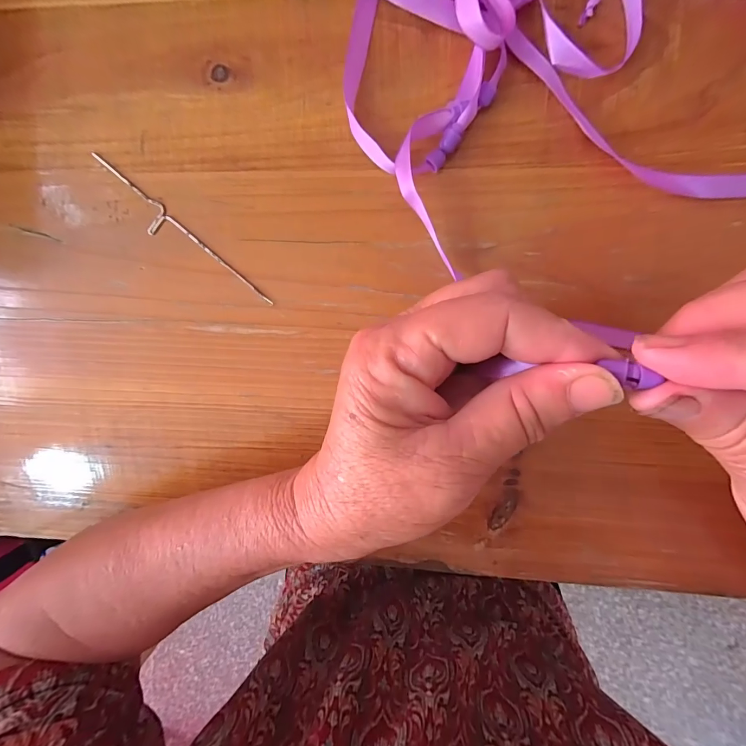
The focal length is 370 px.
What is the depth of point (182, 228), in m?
0.199
